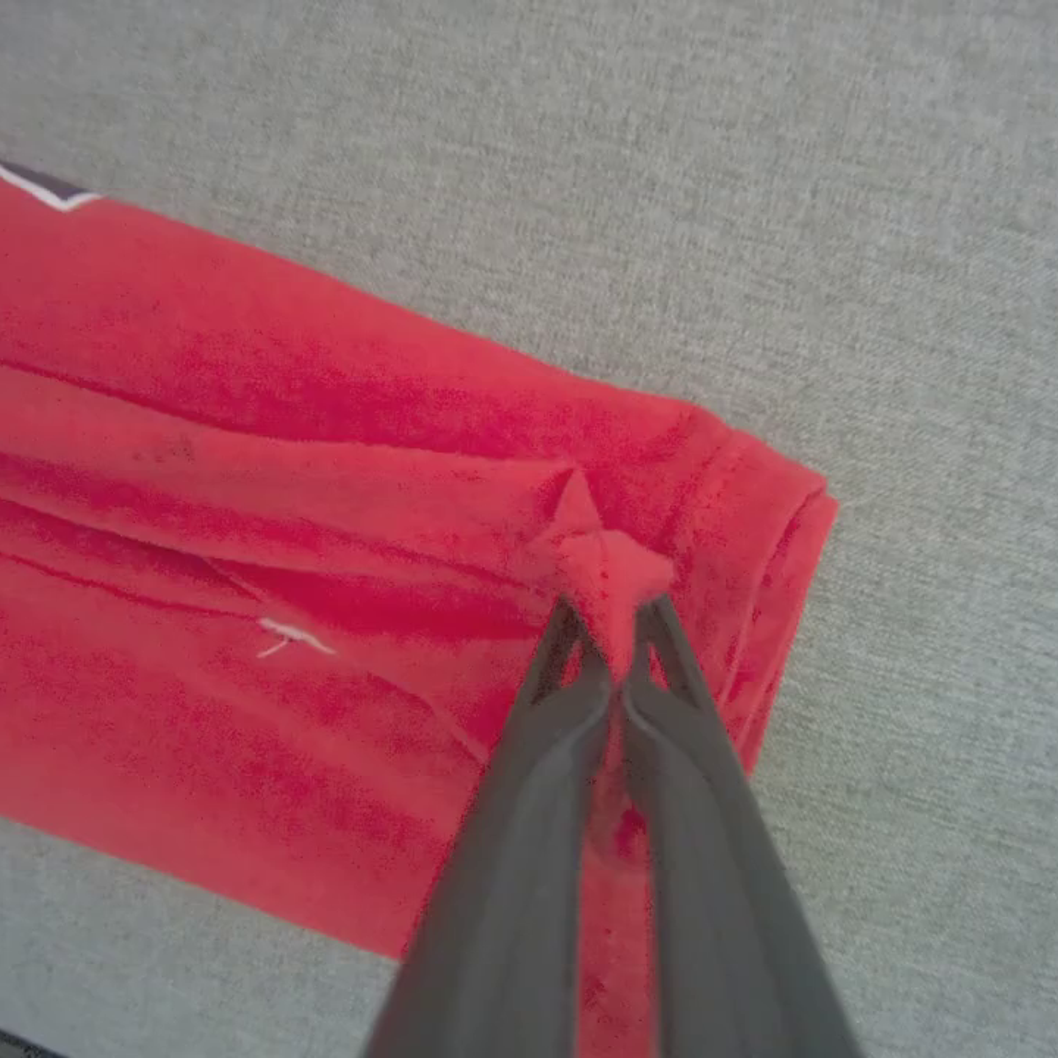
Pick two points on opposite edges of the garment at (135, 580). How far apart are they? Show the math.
Real size ≈ 12.6 cm
Endpoints: (45, 830), (256, 249)
Size in pixels = √((256 - 45)² + (830 - 249)²) = 618 px
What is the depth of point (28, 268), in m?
0.135
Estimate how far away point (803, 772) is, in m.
0.134
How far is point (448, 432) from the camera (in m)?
0.131
